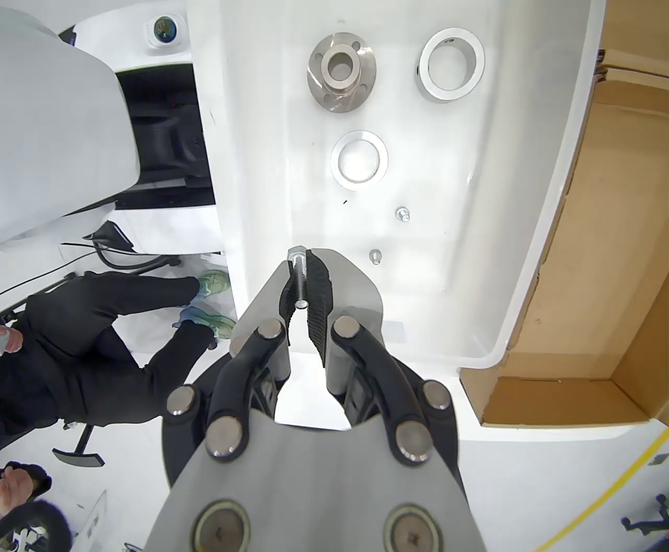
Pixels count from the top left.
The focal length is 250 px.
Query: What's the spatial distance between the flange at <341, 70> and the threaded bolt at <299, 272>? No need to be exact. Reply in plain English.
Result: I'd say 17 cm.
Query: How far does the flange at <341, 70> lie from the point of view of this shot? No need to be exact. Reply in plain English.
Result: Close to 19 cm.
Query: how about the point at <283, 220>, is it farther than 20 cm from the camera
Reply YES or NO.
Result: YES
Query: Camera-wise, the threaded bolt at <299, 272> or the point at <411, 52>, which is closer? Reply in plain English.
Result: Looks like the threaded bolt at <299, 272>.
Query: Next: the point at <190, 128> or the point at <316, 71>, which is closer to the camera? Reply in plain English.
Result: The point at <316, 71> is in front.
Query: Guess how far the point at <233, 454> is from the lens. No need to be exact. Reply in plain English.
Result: 5 cm.
